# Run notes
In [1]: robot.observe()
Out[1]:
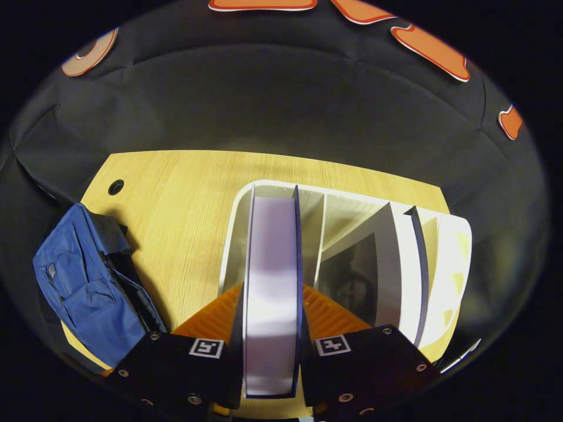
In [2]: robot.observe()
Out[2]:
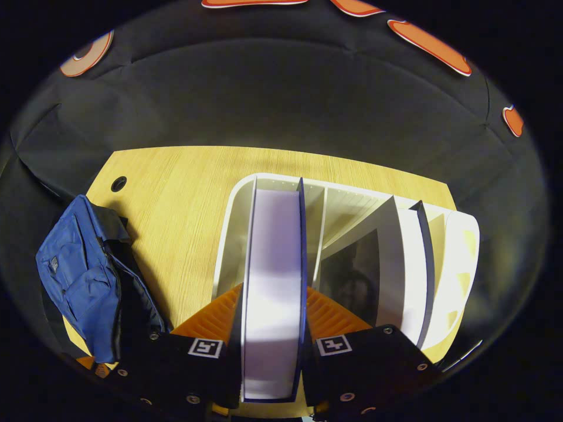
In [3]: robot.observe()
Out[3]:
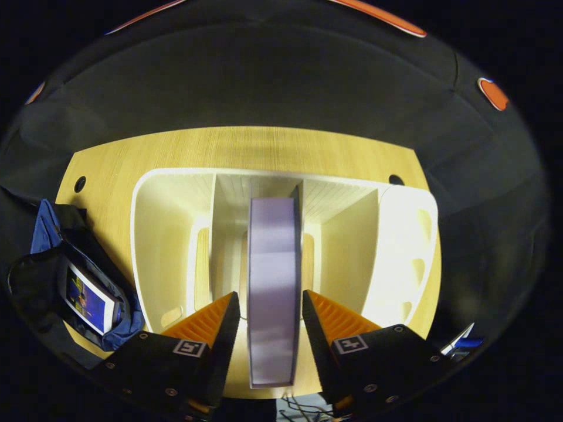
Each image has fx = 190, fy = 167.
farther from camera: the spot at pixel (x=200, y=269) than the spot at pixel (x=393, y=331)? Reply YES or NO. YES
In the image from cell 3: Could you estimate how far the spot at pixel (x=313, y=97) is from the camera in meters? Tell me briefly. Estimated at 0.262 m.
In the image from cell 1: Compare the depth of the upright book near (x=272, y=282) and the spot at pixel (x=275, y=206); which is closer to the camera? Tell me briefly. The upright book near (x=272, y=282) is nearer the lens.
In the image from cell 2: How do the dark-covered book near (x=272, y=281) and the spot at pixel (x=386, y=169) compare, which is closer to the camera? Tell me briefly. The dark-covered book near (x=272, y=281) is in front.
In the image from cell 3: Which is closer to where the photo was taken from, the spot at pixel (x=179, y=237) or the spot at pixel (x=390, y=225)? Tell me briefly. That would be the spot at pixel (x=390, y=225).
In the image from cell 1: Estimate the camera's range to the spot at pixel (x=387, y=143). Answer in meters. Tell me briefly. Its depth is about 0.333 m.
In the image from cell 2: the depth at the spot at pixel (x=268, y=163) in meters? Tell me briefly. Roughly 0.424 m from the viewpoint.
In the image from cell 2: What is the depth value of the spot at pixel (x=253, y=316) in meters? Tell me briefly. Roughly 0.088 m.
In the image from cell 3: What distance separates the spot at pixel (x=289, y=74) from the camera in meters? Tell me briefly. Approximately 0.206 m.
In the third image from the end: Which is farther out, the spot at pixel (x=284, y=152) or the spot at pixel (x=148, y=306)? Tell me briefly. The spot at pixel (x=284, y=152), it's more distant.
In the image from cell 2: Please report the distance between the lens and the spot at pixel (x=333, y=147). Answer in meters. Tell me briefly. 0.405 m.
